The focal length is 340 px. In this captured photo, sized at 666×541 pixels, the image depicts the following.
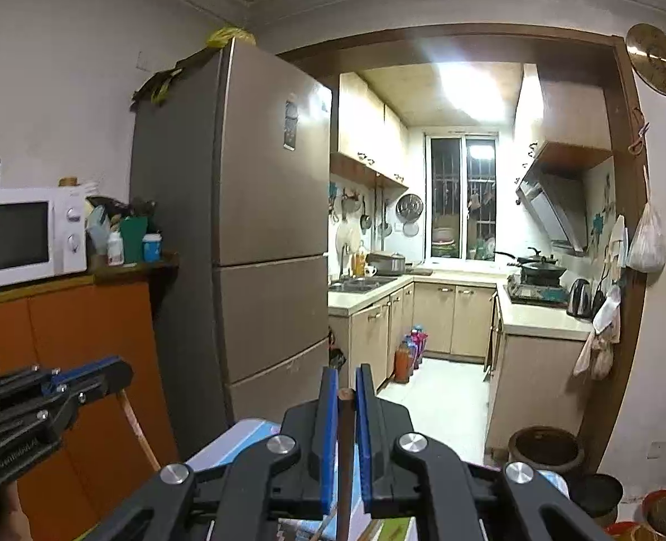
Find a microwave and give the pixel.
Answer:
(17, 239)

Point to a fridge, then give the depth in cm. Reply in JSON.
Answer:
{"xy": [256, 261], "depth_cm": 101.9}

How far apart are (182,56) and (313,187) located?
981 mm

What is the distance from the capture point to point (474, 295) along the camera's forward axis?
9.353 feet

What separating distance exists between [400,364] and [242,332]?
6.341 feet

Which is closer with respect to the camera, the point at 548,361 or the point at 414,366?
the point at 548,361

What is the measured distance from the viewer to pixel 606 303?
1.099 meters

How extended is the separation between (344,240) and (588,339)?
2.105 meters

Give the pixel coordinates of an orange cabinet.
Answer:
(67, 362)

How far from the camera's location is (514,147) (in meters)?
2.924

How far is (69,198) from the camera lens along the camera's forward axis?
0.715 metres

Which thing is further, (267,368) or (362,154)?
(362,154)

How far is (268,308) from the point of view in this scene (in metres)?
1.072

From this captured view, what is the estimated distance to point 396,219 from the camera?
11.528 feet

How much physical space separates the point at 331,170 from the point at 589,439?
7.948ft

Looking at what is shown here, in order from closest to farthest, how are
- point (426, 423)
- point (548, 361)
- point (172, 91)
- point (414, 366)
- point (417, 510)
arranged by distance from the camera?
point (417, 510)
point (172, 91)
point (548, 361)
point (426, 423)
point (414, 366)

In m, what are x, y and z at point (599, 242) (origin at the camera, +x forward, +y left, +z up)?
(1.456, -1.454, 0.186)

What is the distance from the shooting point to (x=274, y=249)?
1.087 m

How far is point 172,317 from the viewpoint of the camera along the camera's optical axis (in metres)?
1.054

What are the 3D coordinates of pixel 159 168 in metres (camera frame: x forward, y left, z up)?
(1.055, 0.608, 0.364)
